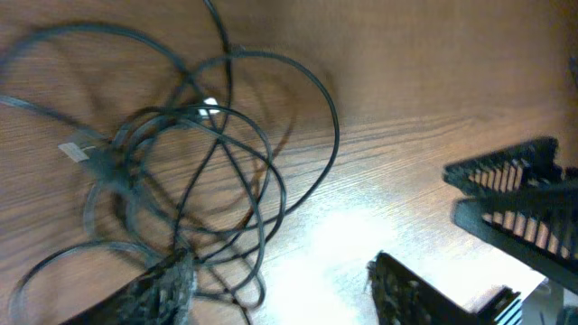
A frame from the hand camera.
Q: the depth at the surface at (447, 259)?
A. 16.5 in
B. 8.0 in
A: A
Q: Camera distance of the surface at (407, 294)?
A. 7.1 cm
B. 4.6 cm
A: A
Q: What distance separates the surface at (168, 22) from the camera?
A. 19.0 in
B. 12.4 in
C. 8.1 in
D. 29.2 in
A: C
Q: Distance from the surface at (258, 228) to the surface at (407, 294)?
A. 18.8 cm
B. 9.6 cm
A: A
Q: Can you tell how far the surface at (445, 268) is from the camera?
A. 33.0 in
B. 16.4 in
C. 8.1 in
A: B
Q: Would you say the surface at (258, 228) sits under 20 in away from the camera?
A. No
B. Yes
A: B
